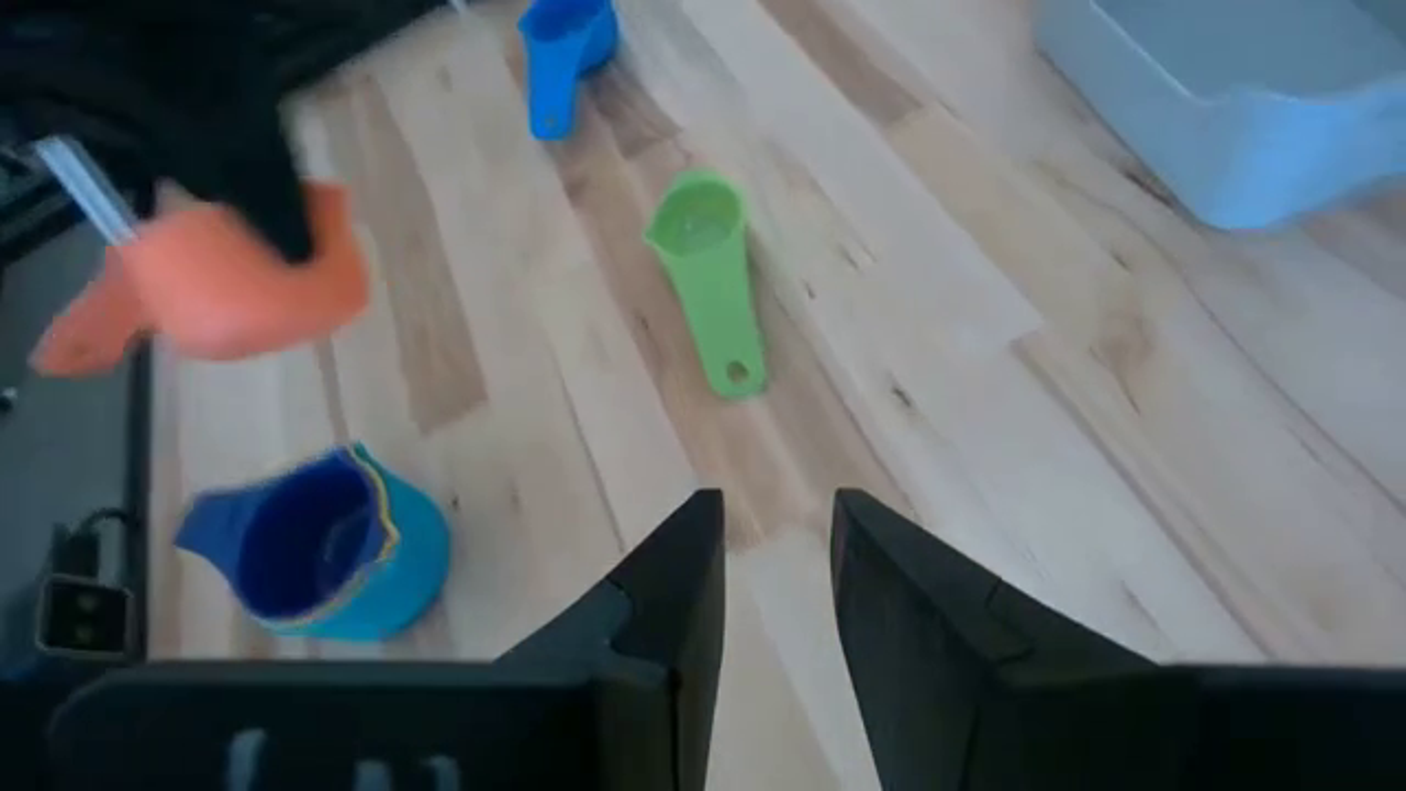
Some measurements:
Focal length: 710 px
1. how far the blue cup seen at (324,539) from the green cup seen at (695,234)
25 cm
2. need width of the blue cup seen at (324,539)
10 cm
